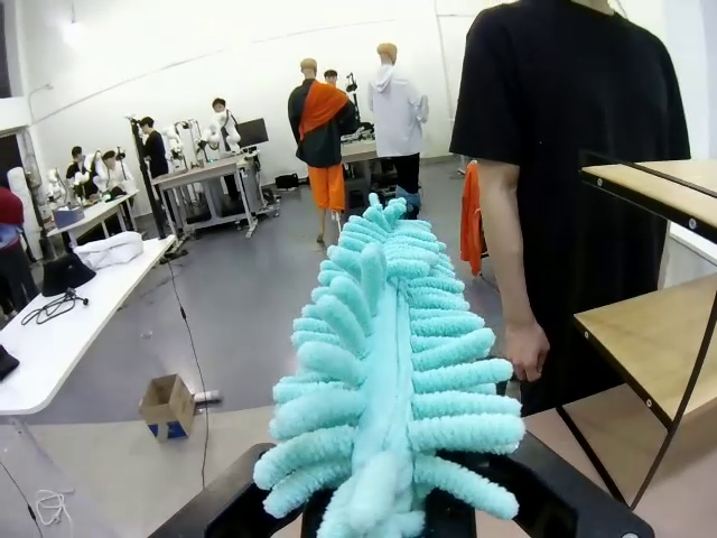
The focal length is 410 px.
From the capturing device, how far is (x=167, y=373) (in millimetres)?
2235

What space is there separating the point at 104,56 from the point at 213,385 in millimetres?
5496

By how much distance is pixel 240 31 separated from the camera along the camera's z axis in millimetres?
4796

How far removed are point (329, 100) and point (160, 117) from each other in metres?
3.54

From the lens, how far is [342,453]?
0.274 feet

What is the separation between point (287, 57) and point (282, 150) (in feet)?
4.49

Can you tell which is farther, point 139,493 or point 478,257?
point 478,257

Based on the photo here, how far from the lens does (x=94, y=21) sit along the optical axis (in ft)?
13.99

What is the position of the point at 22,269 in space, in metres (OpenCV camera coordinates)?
(-3.148, -0.055, 2.859)

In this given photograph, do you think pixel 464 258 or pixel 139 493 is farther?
pixel 464 258

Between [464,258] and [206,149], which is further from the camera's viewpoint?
[206,149]

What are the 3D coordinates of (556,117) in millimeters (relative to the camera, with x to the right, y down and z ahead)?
(291, -234, 521)

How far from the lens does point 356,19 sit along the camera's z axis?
492.0cm

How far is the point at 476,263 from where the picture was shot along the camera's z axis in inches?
97.86

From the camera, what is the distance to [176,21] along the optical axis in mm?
4571

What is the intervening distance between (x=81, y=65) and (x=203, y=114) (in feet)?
7.54

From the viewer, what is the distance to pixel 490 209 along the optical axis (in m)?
0.63

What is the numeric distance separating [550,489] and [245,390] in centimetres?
213.3

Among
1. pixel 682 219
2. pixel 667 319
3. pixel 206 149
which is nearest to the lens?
pixel 682 219

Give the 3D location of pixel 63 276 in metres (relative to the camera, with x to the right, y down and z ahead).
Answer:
(-1.155, 0.003, 1.288)

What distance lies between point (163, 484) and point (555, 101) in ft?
6.24

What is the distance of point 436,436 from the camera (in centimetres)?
8.3

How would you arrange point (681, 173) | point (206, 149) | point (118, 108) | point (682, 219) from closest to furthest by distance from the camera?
1. point (682, 219)
2. point (681, 173)
3. point (206, 149)
4. point (118, 108)
